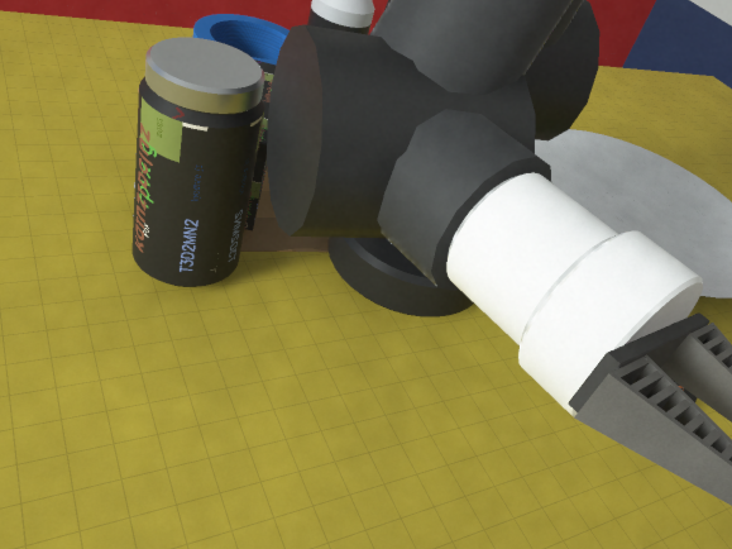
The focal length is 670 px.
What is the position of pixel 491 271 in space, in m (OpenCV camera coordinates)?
(0.048, -0.001, 0.254)

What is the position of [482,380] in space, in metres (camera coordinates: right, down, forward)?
(0.076, 0.068, 0.430)

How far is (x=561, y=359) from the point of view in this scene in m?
0.231

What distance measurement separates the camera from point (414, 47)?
28.3 cm

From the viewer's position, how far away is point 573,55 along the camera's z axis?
368 mm

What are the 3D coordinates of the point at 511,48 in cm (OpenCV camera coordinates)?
(6.3, -9.8, 28.6)

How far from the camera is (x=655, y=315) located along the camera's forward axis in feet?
0.720

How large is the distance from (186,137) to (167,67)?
0.035m

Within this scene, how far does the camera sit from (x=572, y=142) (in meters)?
0.704

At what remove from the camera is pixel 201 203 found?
381 millimetres

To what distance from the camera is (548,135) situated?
0.410m

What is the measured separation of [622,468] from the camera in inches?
15.82

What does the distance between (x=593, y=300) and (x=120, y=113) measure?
17.94 inches

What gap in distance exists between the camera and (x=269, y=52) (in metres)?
0.660
